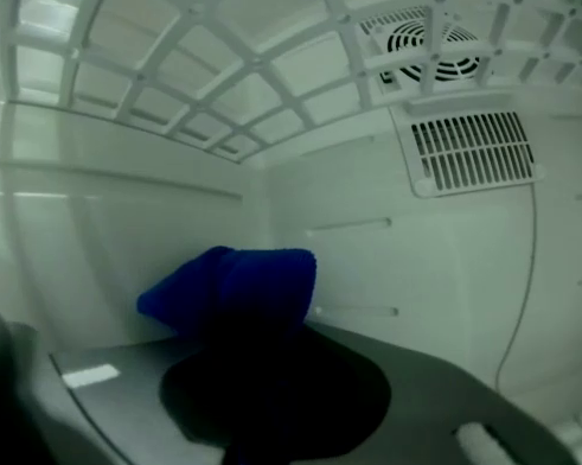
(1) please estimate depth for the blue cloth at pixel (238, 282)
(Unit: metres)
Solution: about 0.088 metres
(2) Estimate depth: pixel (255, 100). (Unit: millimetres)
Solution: about 150 millimetres
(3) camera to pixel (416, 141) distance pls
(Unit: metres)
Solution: about 0.099 metres
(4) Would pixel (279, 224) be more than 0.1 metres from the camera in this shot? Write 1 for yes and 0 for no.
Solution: 1
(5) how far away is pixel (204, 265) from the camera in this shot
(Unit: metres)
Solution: about 0.097 metres
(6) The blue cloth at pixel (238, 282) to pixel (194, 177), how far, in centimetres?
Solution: about 7.2 centimetres
